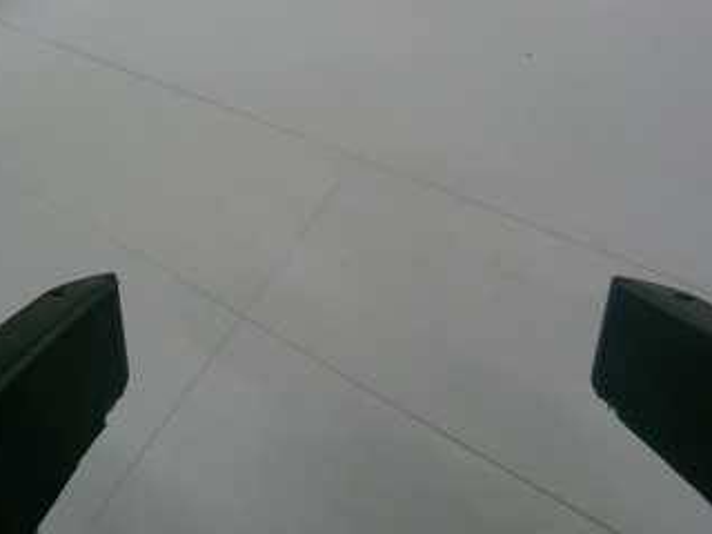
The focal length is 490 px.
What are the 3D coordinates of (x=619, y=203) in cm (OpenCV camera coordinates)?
(10.7, -2.6, 20.7)

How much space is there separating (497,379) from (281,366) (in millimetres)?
79

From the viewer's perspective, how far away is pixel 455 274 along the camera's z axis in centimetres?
19.7

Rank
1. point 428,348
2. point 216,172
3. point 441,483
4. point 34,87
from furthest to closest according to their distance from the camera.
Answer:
point 34,87, point 216,172, point 428,348, point 441,483

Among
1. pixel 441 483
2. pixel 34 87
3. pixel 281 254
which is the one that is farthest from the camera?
pixel 34 87

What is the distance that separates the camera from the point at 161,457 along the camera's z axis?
0.169 m

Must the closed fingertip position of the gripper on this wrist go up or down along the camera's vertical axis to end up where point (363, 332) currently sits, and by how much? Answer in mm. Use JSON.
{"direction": "down", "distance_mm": 19}

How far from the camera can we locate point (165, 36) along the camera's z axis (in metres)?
0.289

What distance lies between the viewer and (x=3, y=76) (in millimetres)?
283

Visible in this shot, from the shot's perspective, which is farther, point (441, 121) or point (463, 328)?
point (441, 121)

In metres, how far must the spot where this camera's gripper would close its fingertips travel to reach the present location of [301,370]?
0.079

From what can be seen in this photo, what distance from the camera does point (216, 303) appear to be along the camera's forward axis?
19.8 centimetres

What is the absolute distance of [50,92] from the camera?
273mm

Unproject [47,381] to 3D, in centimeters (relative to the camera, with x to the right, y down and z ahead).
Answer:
(-4.5, 1.7, 6.6)

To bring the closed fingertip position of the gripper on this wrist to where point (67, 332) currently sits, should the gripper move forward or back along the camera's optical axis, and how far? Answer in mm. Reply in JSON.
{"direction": "back", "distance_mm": 41}

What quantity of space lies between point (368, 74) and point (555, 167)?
0.106 meters

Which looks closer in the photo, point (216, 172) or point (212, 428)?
point (212, 428)

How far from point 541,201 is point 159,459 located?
0.599 feet

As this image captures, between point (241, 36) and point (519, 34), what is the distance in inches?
6.14

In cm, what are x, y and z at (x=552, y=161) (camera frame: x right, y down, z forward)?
(8.6, -4.6, 22.0)

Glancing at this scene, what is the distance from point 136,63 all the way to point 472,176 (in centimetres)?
20.9

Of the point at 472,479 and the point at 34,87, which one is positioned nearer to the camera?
the point at 472,479

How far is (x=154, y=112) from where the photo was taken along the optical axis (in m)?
0.257

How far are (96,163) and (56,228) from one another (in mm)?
41

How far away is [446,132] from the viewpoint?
0.765 ft

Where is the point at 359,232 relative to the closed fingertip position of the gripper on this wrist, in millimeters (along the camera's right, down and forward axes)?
(2, -21, 97)

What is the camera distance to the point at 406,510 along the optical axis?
157 mm
